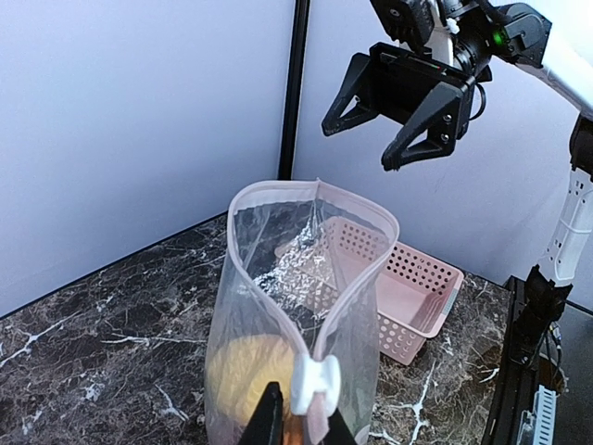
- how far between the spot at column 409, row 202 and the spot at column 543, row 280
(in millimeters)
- Somewhere around 426 mm.
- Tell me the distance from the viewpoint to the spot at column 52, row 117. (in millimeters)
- 409 mm or so.
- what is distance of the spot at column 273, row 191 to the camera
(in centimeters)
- Maybe 21.4 cm.
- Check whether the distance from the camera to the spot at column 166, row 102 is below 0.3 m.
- no
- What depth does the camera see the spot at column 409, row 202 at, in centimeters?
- Roughly 79.6 cm.
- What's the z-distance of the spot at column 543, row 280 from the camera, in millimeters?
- It's 418 mm away.
